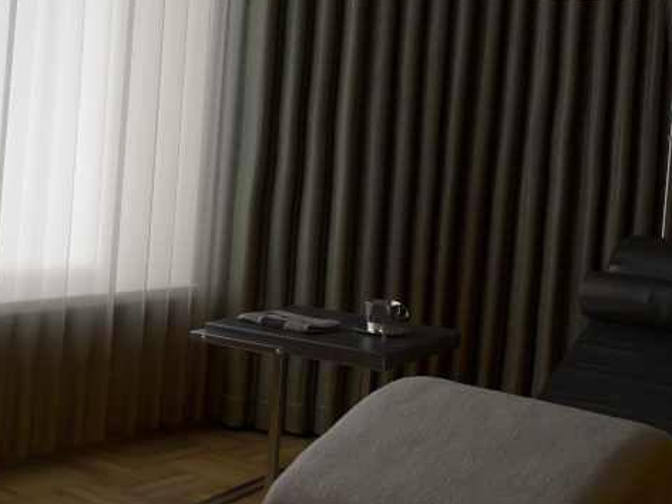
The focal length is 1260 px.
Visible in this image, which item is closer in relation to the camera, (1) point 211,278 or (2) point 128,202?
(2) point 128,202

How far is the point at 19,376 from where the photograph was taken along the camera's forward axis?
359 cm

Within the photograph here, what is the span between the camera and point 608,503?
236 centimetres

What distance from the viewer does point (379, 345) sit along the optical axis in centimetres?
318

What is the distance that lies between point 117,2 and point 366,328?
1236 mm

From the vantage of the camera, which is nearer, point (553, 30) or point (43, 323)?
point (43, 323)

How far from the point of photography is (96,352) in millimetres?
3814

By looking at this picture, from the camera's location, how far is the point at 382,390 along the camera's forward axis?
2775mm

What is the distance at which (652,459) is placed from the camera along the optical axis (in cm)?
251

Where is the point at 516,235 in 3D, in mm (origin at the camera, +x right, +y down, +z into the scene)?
(622, -60, 4421)

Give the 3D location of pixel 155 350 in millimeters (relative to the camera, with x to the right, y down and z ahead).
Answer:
(-576, 314, 4025)

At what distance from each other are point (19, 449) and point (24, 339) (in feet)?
1.03

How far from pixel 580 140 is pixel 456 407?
195 centimetres

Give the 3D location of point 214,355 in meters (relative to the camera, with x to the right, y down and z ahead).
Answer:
(-0.41, 0.35, 4.29)

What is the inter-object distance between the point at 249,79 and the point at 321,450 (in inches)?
74.4

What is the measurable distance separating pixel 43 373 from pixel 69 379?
11cm

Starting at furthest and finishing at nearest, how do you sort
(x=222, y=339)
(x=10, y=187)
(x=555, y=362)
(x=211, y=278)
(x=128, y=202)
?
(x=555, y=362)
(x=211, y=278)
(x=128, y=202)
(x=10, y=187)
(x=222, y=339)

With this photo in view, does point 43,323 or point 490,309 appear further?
point 490,309

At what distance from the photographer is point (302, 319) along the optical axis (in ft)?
11.0

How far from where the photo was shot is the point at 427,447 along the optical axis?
253 cm

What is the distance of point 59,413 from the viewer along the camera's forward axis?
377 centimetres

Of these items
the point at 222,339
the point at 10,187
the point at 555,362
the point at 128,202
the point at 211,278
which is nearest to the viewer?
the point at 222,339

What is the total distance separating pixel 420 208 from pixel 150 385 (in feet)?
3.53
